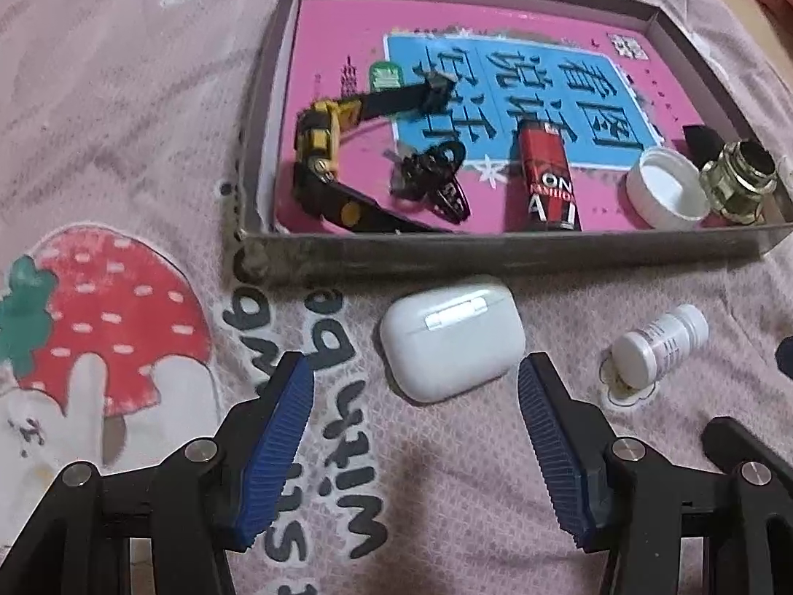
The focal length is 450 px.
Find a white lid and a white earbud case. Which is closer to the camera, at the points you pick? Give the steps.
White lid: at (668, 187), depth ≈ 22.6 cm
White earbud case: at (453, 337), depth ≈ 17.5 cm
Compare the depths: 17.5 < 22.6
Closer to the camera: white earbud case
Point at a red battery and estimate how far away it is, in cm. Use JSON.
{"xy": [546, 178], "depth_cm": 19.7}
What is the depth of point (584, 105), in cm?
26.1
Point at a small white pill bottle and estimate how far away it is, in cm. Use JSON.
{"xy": [659, 345], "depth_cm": 17.7}
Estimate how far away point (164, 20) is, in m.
0.25
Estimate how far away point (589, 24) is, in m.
0.32
